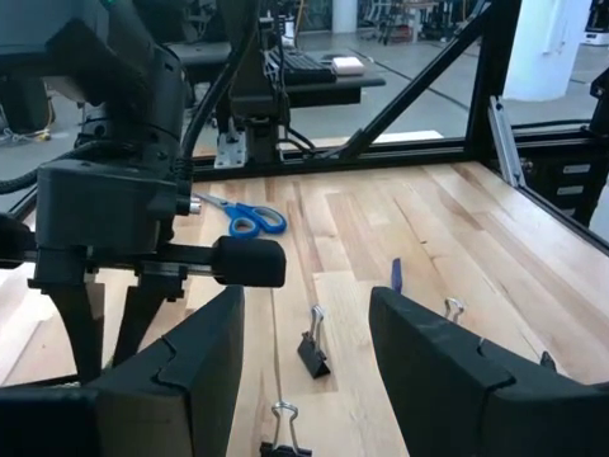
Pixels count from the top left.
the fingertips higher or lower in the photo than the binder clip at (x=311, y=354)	higher
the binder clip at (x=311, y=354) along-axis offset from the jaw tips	188 mm
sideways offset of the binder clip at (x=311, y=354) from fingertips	right by 22 mm
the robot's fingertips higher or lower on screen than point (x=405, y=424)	higher
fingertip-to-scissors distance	438 mm
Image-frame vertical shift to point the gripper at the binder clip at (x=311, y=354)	down
